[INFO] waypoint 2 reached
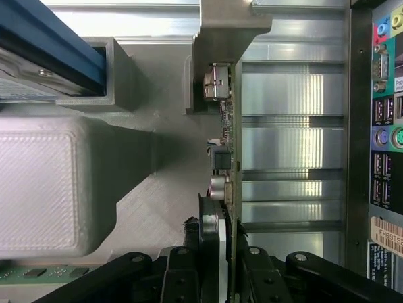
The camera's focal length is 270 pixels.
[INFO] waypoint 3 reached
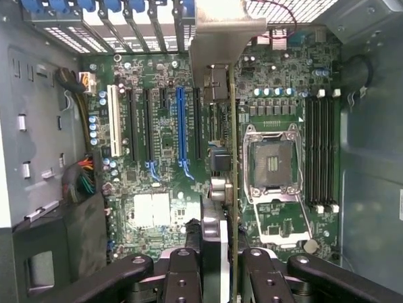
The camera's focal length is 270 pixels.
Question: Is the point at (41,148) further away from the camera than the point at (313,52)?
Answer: no

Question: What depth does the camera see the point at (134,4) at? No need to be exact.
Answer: ~21 centimetres

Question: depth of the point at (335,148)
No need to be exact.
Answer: ~35 centimetres

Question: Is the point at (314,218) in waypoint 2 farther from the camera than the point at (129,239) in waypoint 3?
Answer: no

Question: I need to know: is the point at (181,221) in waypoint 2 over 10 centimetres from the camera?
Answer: yes

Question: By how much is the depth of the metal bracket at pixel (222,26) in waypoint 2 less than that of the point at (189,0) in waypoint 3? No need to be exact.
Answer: 14 centimetres

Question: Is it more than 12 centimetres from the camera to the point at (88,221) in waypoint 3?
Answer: yes

